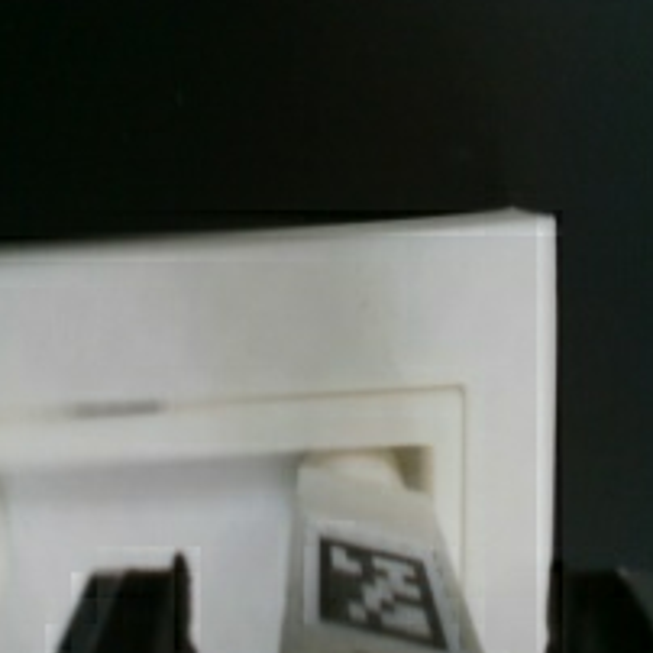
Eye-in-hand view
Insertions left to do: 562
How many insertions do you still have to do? I have 562 insertions left to do.
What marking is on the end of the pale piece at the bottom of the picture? A black-and-white square-patterned marker
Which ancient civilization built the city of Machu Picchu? The Inca built Machu Picchu.
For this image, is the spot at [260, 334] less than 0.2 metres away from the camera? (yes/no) Yes.
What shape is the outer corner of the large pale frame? Roughly a right angle
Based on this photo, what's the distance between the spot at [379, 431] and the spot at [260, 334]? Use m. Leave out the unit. 0.030
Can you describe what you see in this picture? A pale frame-like object with a recessed area sits against a dark background, with a pale piece bearing a black-and-white marker inside it and dark gripper fingers at the bottom edge.
